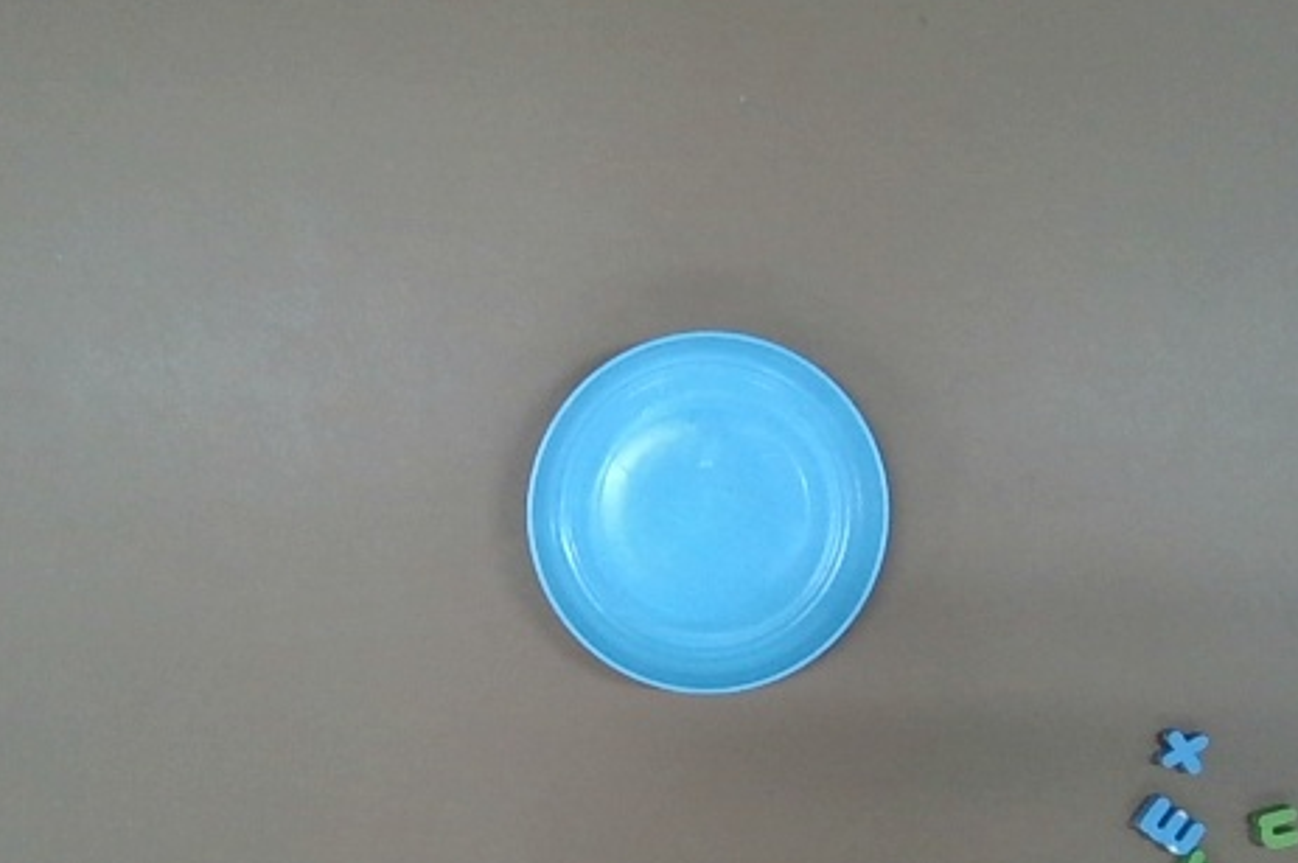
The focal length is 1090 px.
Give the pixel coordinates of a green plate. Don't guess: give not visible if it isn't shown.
not visible
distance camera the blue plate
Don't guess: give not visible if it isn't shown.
24.4 in.
